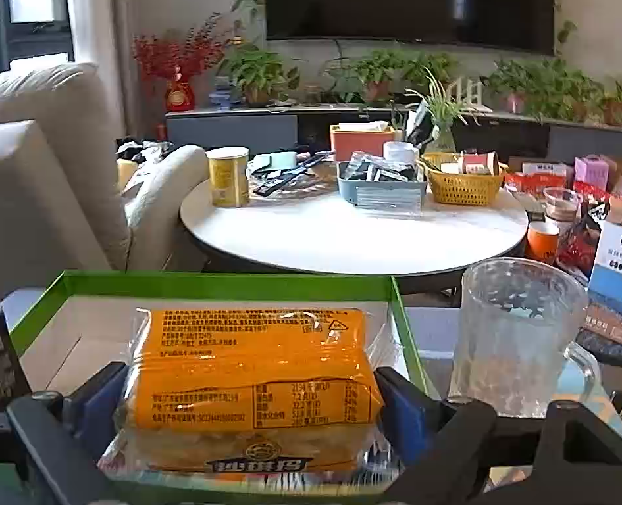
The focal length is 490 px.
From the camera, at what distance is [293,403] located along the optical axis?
11.2 centimetres

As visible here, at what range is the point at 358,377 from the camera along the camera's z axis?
11.7cm

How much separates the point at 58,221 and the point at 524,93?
7.852ft

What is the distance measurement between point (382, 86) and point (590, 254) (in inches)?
65.80

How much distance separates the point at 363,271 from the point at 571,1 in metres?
2.43

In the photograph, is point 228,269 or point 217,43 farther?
point 217,43

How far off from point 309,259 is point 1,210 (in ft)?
1.54

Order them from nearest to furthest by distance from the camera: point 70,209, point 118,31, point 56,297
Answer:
point 56,297, point 70,209, point 118,31

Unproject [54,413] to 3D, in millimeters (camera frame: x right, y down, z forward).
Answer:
(-52, 33, 86)

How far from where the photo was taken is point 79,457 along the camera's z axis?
0.07m

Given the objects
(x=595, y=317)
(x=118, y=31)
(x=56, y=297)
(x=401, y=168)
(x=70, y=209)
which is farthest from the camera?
(x=118, y=31)

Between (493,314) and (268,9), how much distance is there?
2.41 metres

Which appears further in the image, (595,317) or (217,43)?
(217,43)

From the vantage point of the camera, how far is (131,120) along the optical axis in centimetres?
234.6

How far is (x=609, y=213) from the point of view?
677 millimetres

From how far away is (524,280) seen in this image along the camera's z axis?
308 mm

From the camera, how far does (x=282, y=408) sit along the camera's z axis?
0.11m

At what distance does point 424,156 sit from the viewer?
112.2 centimetres

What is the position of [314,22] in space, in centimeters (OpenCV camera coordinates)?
(4.4, -117.5, 231.3)

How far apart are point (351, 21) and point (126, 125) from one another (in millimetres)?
1273

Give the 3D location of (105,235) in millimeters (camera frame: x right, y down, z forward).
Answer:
(-335, -28, 751)

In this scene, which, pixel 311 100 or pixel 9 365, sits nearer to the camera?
pixel 9 365

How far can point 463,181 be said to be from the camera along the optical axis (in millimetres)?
991
